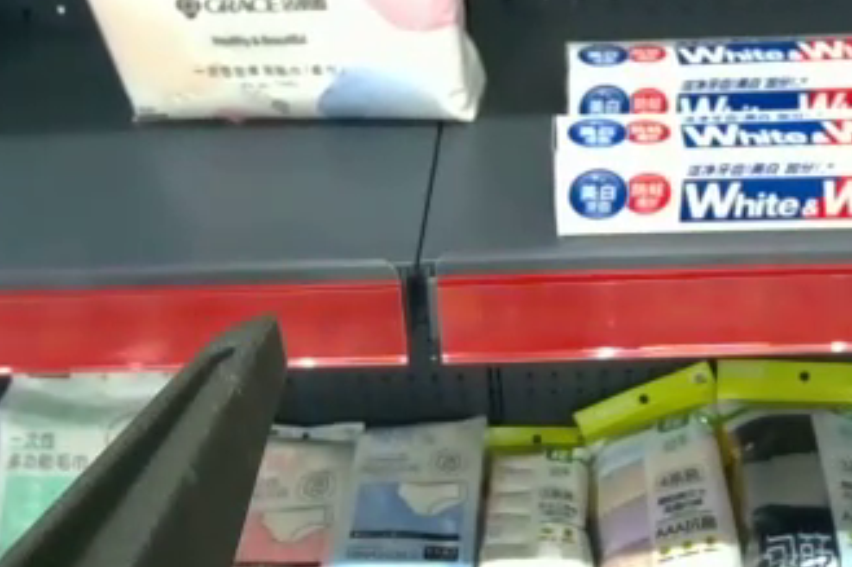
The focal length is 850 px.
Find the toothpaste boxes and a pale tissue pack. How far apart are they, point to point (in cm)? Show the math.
Toothpaste boxes: pixel (796, 169), depth: about 35.3 cm
Pale tissue pack: pixel (273, 11), depth: about 42.2 cm
Offset in the image plane: about 25.7 cm
Depth offset = 42.2 - 35.3 = 6.9 cm
Distance = sqrt(offset in the image plane^2 + depth offset^2) = sqrt(25.7^2 + 6.9^2) = 26.6 cm
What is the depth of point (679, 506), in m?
0.700
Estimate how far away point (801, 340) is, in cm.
36.6
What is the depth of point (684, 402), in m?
0.770
